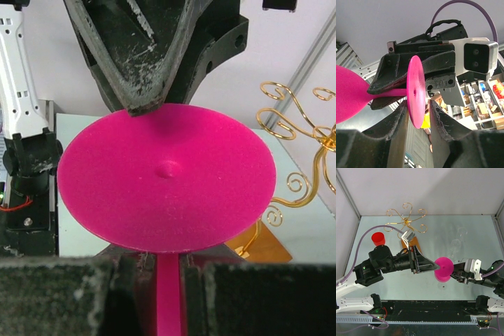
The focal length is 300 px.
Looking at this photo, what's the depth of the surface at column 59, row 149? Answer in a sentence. The camera is 55.3 centimeters from the surface at column 59, row 149.
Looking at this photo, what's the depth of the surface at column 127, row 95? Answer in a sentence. The camera is 10.5 centimeters from the surface at column 127, row 95.
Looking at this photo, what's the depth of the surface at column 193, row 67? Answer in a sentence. The camera is 15.5 centimeters from the surface at column 193, row 67.
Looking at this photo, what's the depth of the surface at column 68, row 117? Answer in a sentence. The camera is 79.1 centimeters from the surface at column 68, row 117.
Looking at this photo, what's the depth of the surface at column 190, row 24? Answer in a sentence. The camera is 12.8 centimeters from the surface at column 190, row 24.
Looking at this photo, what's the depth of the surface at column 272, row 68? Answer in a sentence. The camera is 91.4 centimeters from the surface at column 272, row 68.
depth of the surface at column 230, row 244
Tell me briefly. Approximately 61.6 centimeters.
